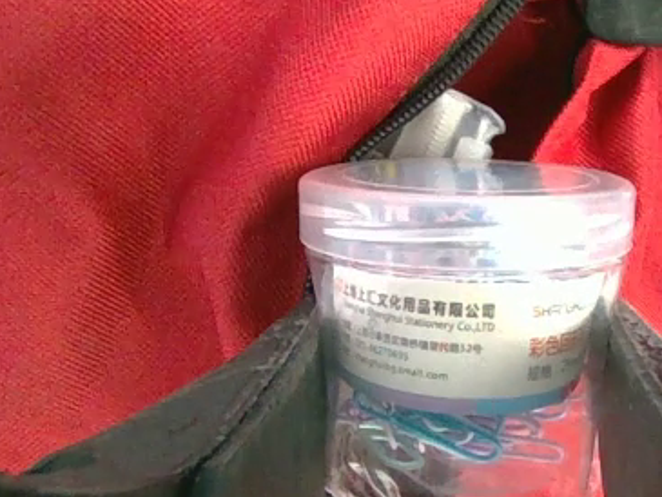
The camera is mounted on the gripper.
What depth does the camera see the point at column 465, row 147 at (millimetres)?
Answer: Approx. 152 mm
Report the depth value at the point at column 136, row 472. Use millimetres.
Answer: Approx. 73 mm
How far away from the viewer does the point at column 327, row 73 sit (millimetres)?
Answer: Approx. 149 mm
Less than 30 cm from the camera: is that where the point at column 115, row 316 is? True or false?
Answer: True
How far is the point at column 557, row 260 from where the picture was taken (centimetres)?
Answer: Approx. 11.0 cm
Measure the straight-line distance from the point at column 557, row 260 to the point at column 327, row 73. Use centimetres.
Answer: Approx. 6.2 cm
